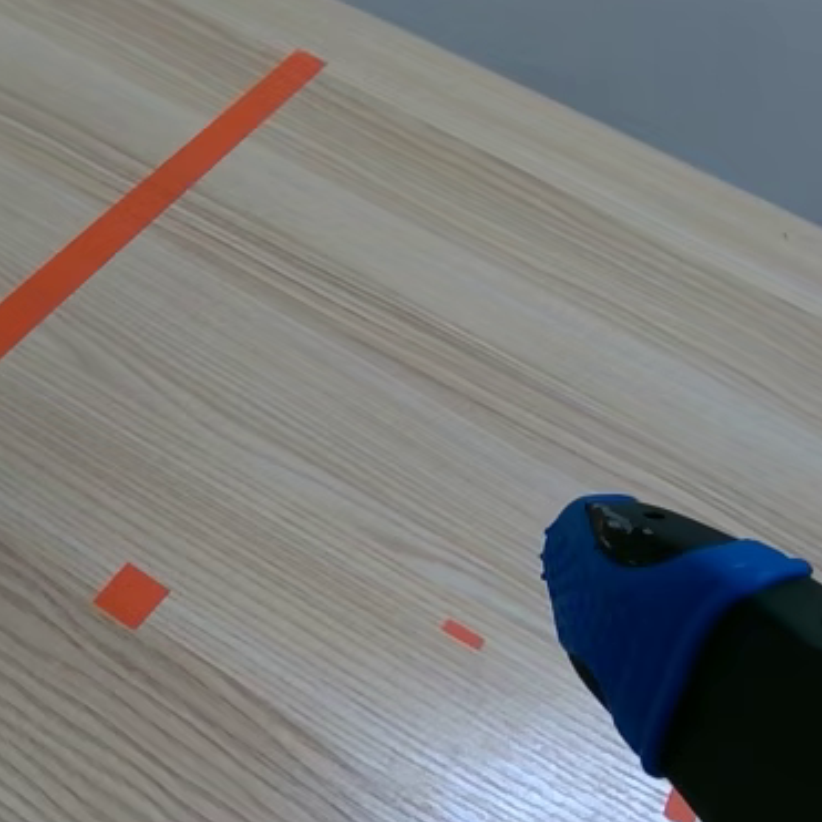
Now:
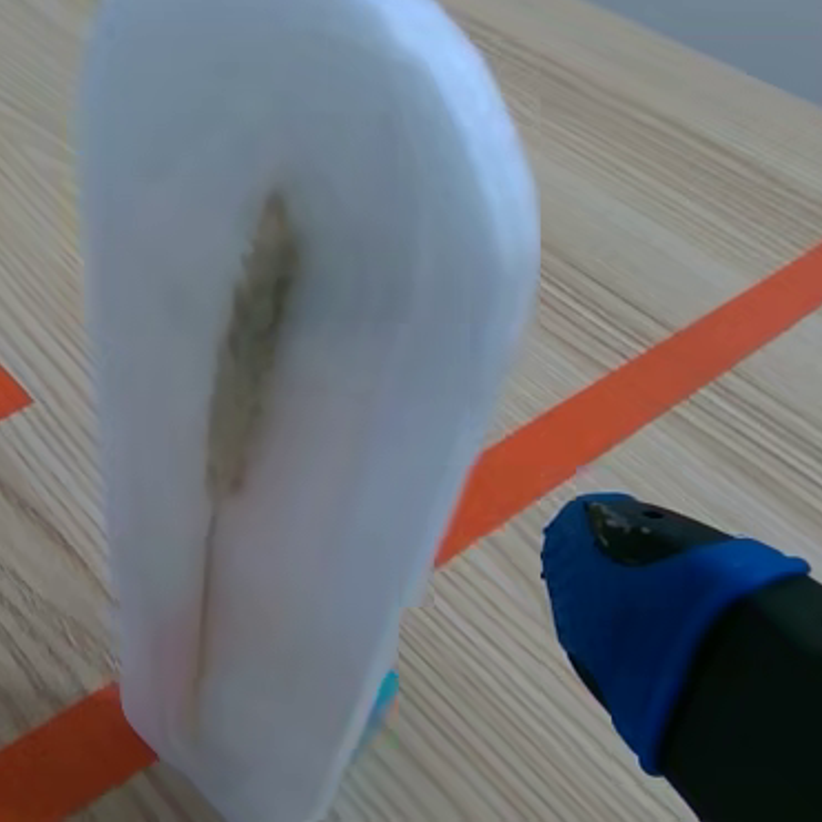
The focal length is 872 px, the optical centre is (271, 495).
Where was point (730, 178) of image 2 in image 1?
[197, 40]
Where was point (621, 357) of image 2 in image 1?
[119, 193]
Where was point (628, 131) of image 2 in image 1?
[125, 12]
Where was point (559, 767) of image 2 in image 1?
[88, 434]
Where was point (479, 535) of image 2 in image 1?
[35, 324]
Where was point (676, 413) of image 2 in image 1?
[154, 223]
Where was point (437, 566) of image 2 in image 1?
[11, 347]
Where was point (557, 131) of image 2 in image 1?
[72, 21]
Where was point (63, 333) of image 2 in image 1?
out of view
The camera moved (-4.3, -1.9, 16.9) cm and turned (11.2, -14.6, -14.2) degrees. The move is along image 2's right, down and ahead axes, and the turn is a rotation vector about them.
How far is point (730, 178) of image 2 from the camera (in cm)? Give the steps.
Match in image 1: (197, 40)
Lens distortion: small
With the camera's turn undone = (197, 40) rotated by (-11.2, 14.6, 14.2) degrees = (505, 253)
Parallax in x = 505 - 730 = -225 px
Pixels from centre = 505 - 271 = 234 px
Depth = (focal length * move right - pixels from centre * move ahead) / parallax = (872 * (-4.3) - 234 * 16.9) / (-225) = (-3749.6 - 3954.6) / (-225) = -7704.2 / (-225) = 34.2 cm
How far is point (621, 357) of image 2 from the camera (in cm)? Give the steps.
Match in image 1: (119, 193)
Lens distortion: small
With the camera's turn undone = (119, 193) rotated by (-11.2, 14.6, 14.2) degrees = (397, 374)
Parallax in x = 397 - 621 = -224 px
Pixels from centre = 397 - 271 = 126 px
Depth = (focal length * move right - pixels from centre * move ahead) / parallax = (872 * (-4.3) - 126 * 16.9) / (-224) = (-3749.6 - 2129.4) / (-224) = -5879 / (-224) = 26.2 cm
